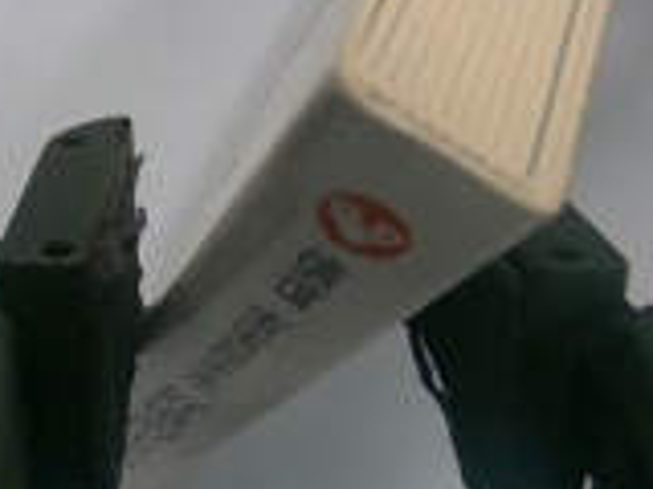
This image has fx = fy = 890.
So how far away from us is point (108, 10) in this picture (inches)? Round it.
about 8 inches
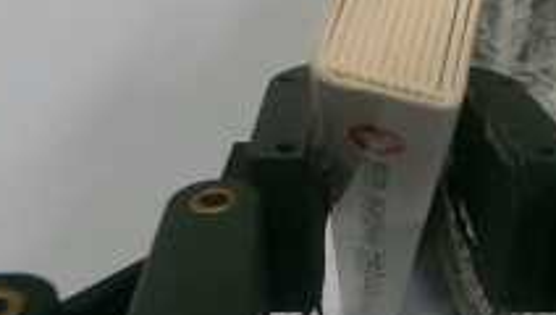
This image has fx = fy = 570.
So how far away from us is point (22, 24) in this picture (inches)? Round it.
about 9 inches
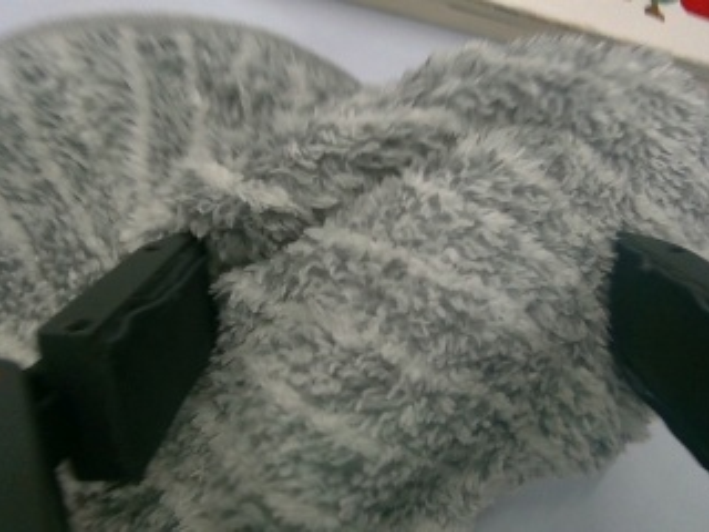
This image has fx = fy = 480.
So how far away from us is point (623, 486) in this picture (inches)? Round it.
about 5 inches
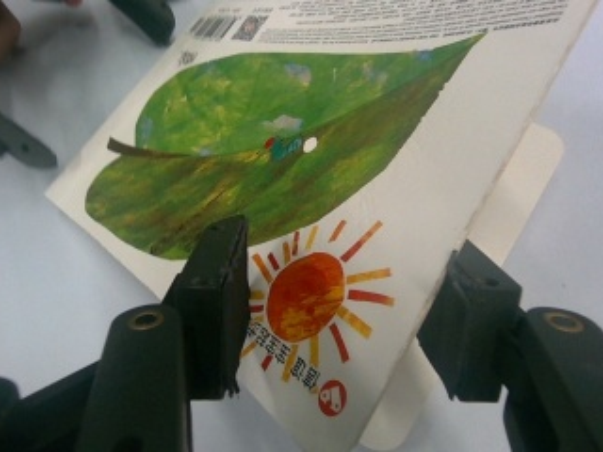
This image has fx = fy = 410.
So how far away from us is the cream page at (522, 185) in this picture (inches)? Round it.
about 6 inches
